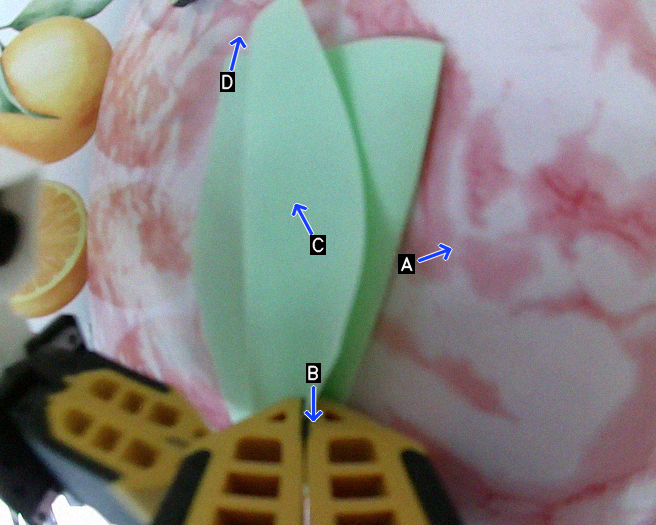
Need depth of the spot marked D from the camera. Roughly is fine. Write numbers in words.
Twelve centimetres
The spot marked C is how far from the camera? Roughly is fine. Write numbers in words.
Nine centimetres
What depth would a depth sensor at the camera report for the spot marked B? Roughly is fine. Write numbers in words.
Eight centimetres
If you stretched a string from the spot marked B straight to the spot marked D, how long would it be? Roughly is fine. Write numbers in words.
Fourteen centimetres
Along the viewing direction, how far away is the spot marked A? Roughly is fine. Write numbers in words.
Seven centimetres
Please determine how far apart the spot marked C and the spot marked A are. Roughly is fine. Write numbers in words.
Four centimetres
